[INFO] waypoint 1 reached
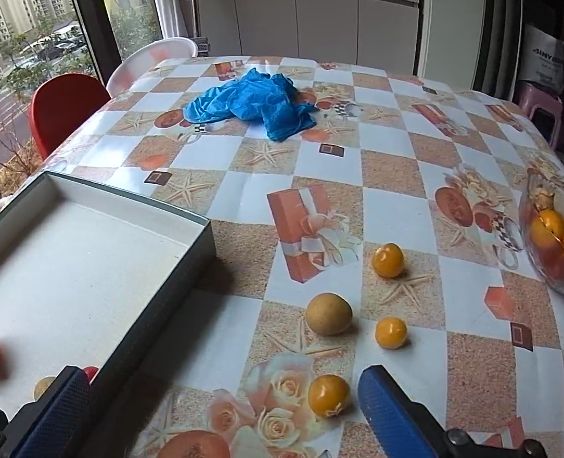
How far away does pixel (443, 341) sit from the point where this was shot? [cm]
18.4 cm
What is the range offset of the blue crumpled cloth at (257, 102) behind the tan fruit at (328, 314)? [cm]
16.2 cm
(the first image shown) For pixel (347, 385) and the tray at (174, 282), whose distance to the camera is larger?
the tray at (174, 282)
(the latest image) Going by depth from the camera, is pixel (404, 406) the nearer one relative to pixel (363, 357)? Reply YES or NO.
YES
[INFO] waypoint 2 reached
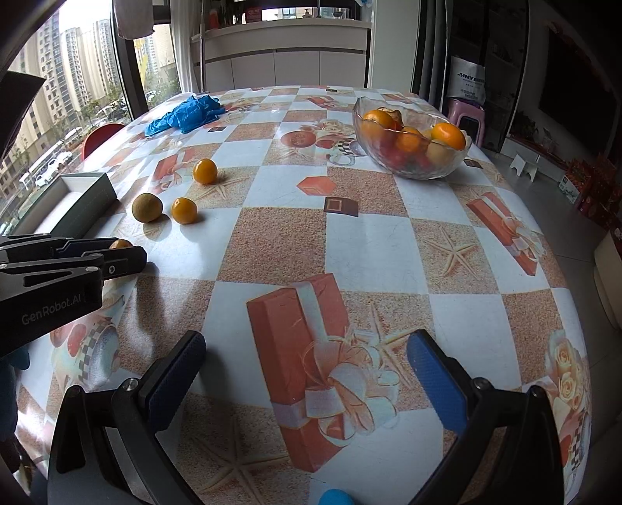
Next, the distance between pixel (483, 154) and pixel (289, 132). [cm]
28.3 cm
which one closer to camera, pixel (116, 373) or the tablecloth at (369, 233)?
pixel (116, 373)
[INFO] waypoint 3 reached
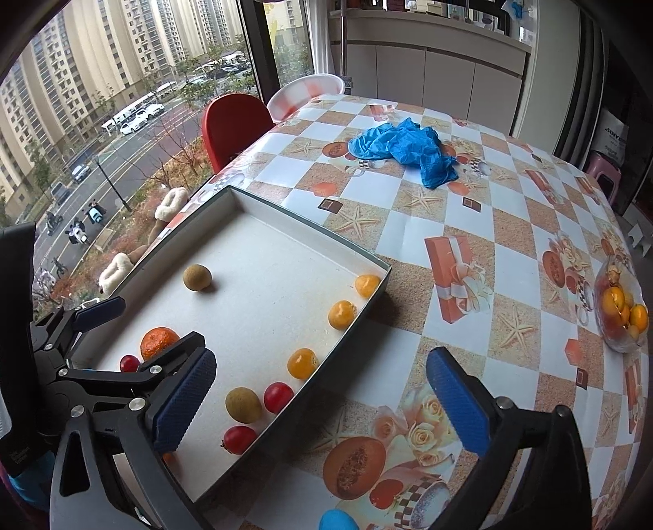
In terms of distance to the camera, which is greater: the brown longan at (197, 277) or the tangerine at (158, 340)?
the brown longan
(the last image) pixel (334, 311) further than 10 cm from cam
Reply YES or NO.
YES
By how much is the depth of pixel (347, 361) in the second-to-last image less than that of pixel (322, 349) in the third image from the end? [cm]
7.3 cm
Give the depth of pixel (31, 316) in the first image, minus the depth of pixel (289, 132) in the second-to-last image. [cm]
-8.6 cm
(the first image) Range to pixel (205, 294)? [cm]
20.5 cm
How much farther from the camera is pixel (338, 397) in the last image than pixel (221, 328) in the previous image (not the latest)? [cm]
5.3 cm
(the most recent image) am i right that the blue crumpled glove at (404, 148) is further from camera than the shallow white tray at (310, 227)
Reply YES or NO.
YES
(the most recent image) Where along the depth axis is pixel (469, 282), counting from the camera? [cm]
20.8 cm
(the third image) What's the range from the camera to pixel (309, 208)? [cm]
28.0 cm
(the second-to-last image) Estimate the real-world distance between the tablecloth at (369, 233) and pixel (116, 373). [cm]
18.6 cm
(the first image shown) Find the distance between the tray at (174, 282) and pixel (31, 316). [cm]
12.7 cm
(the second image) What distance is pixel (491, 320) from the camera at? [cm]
11.4 cm
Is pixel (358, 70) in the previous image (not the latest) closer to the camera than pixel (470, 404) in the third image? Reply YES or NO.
NO
